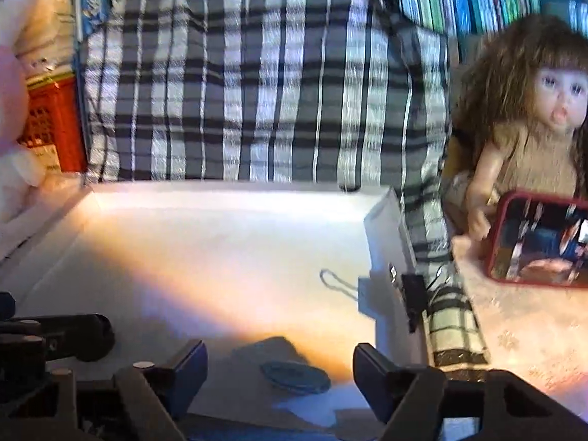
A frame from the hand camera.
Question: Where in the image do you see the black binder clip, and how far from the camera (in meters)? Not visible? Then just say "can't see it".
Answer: (x=413, y=296), 0.215m

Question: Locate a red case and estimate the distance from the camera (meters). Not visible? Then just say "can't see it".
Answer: (x=566, y=240), 0.249m

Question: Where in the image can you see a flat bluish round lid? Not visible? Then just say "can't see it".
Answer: (x=296, y=376)

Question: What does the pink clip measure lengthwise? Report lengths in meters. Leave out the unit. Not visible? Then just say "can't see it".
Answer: can't see it

